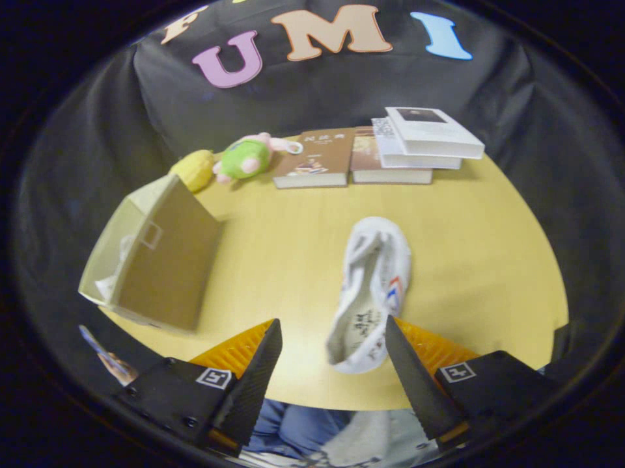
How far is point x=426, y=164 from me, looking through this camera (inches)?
14.4 inches

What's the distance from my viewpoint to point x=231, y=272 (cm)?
37.1 centimetres

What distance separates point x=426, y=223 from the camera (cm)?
33.6 centimetres

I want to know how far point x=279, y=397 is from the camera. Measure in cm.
21.3 centimetres

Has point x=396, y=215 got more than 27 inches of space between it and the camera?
no

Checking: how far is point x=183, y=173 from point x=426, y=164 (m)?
0.658 metres

